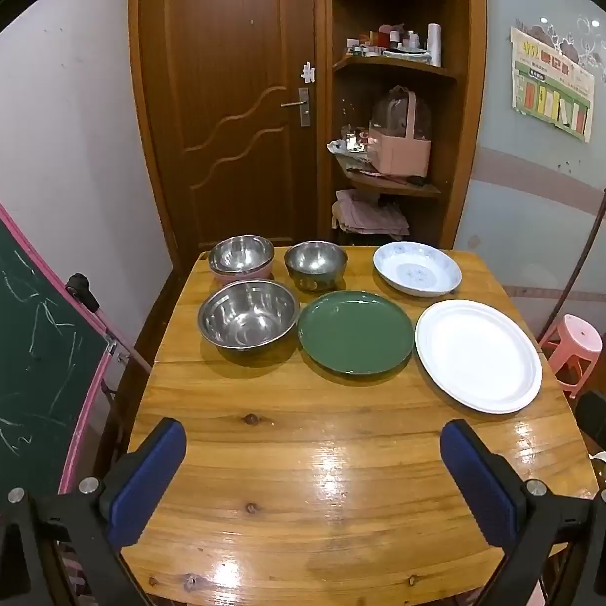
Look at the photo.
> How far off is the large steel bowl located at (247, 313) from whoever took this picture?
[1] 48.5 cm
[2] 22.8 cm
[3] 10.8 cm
[1] 48.5 cm
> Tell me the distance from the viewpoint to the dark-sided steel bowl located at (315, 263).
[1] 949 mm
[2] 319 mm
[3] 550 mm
[3] 550 mm
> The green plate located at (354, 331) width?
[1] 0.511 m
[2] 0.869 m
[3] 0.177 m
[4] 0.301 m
[3] 0.177 m
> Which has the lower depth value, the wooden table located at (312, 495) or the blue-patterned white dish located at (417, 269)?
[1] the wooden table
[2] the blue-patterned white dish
[1] the wooden table
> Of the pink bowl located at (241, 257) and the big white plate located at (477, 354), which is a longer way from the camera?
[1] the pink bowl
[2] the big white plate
[1] the pink bowl
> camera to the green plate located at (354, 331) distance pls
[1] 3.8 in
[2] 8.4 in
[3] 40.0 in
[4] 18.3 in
[4] 18.3 in
